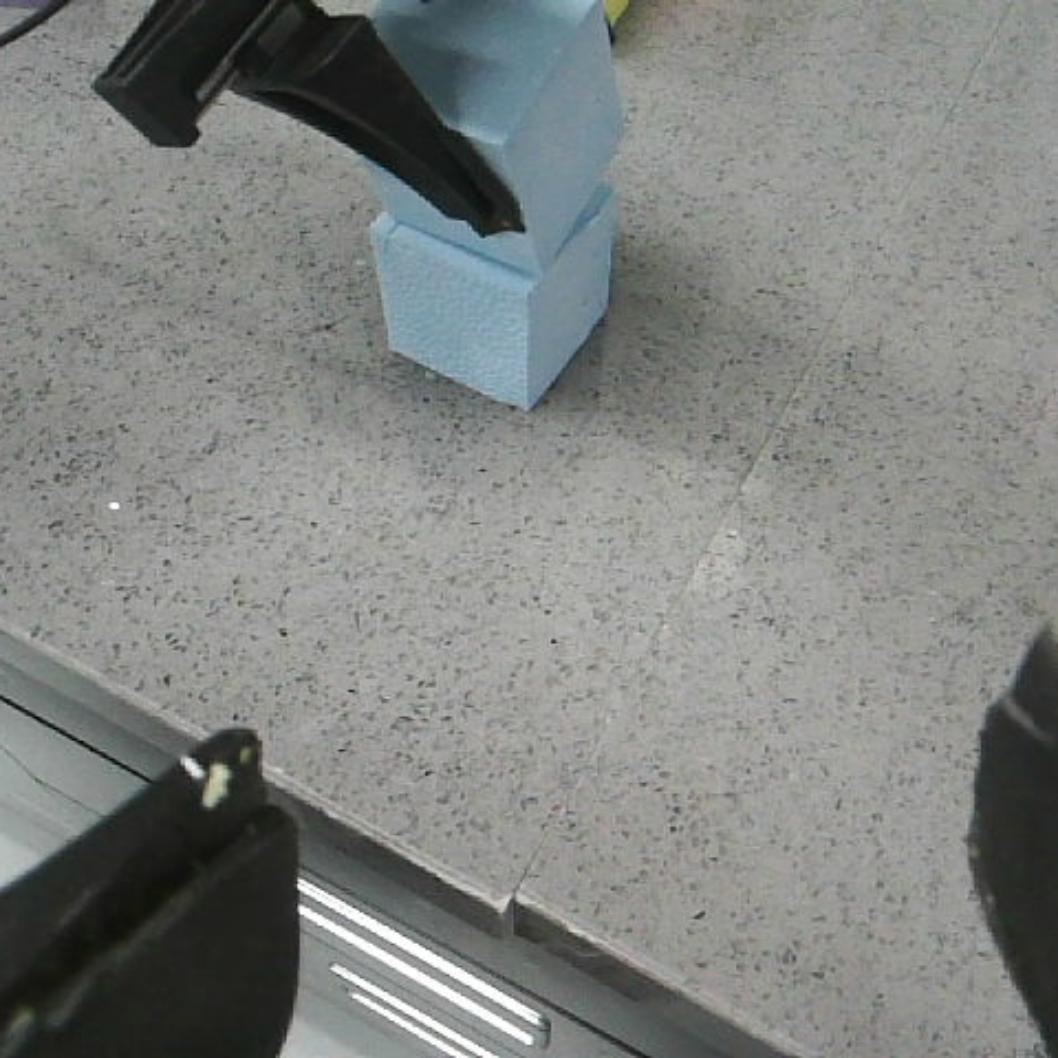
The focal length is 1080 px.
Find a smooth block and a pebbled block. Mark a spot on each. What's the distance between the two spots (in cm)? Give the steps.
Smooth block: pixel (514, 71), depth ≈ 30.1 cm
Pebbled block: pixel (501, 329), depth ≈ 35.9 cm
Offset across the image ≈ 6.2 cm
Depth offset = 35.9 - 30.1 = 5.8 cm
Straight-line distance = √(offset across the image² + depth offset²) = √(6.2² + 5.8²) = 8.5 cm
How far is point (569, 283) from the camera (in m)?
0.366
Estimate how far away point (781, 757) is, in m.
0.322
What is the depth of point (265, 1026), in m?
0.110
